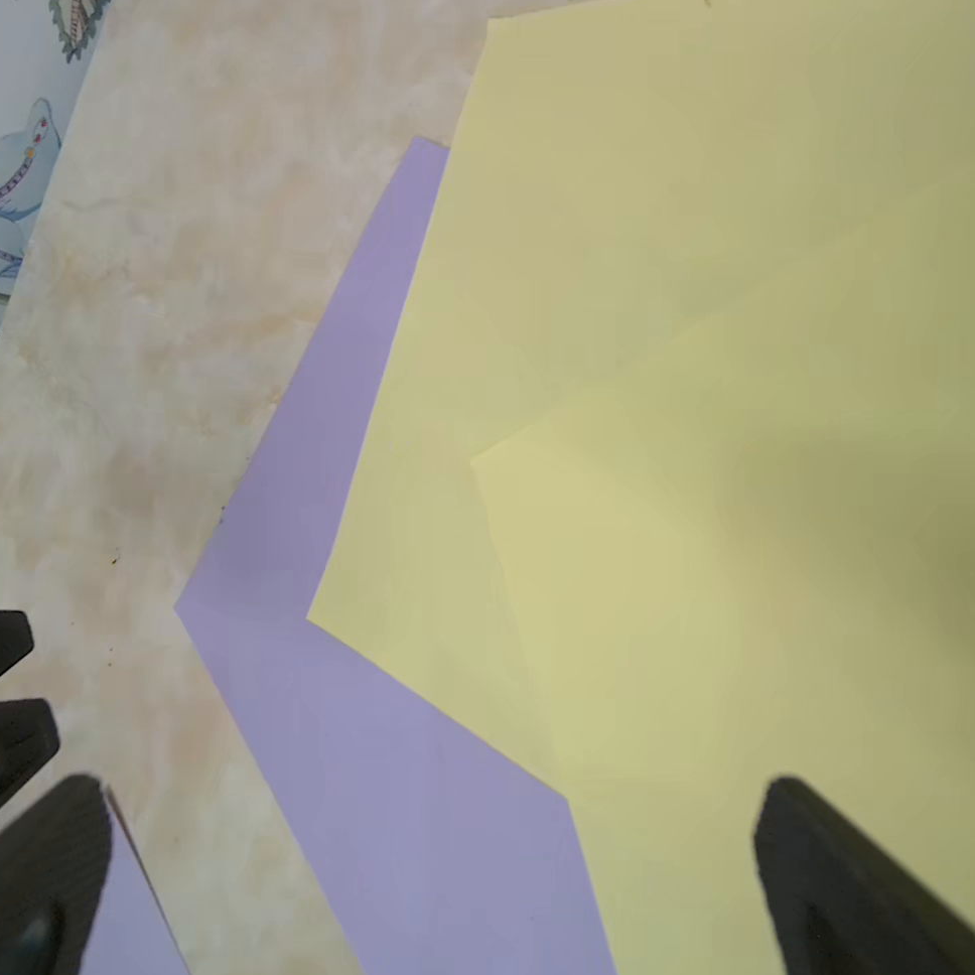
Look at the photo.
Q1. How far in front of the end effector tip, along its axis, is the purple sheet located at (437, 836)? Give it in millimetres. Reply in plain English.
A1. Along where the gripper points, the separation between its tips and the purple sheet located at (437, 836) is 57 millimetres.

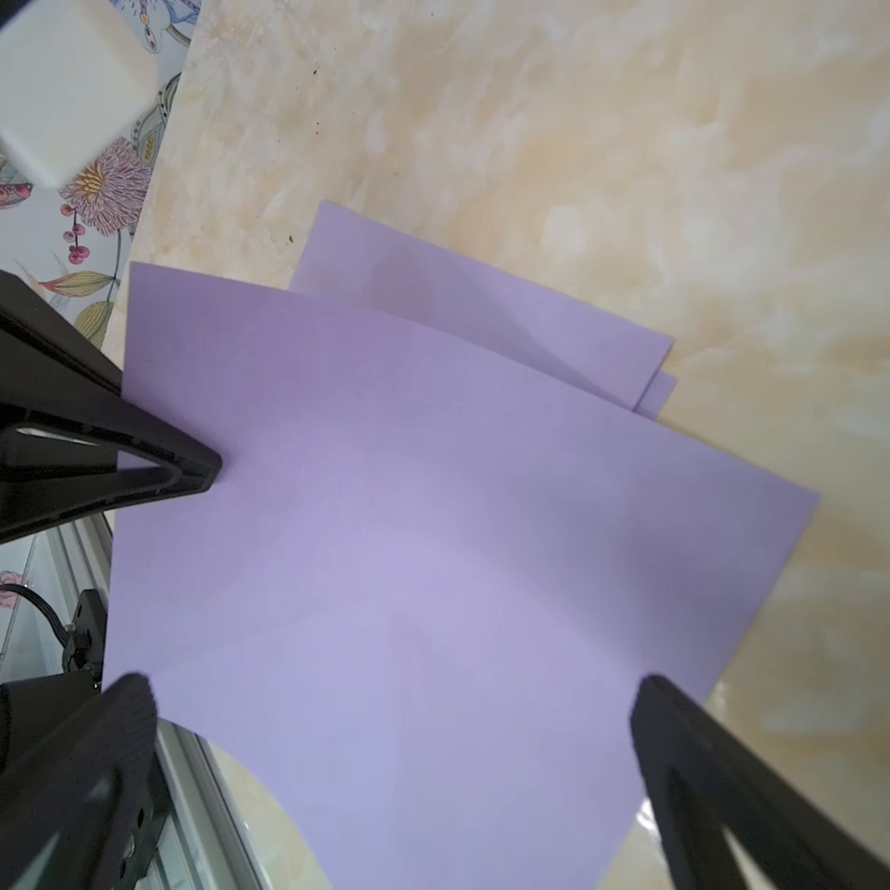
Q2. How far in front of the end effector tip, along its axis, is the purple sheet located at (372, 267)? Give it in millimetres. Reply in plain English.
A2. Along where the gripper points, the separation between its tips and the purple sheet located at (372, 267) is 179 millimetres.

